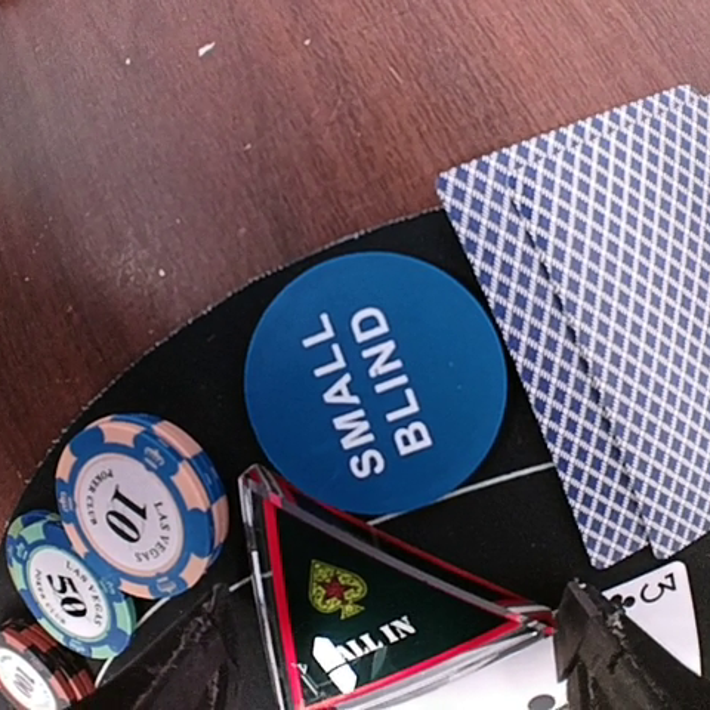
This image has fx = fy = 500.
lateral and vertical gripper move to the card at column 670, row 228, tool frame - right: 52 mm; up: 74 mm
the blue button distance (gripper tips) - 51 mm
